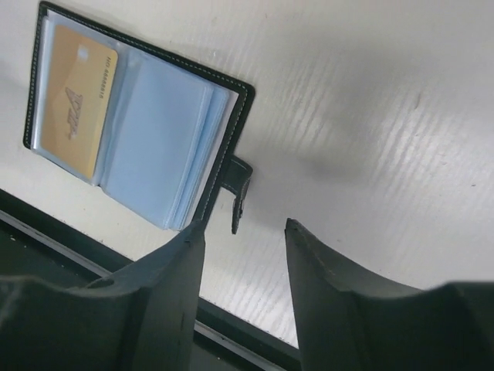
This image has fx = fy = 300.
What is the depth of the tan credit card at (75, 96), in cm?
20.0
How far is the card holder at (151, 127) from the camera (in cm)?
19.3
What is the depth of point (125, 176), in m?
0.194
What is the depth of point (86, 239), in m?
0.234
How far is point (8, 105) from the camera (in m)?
0.224
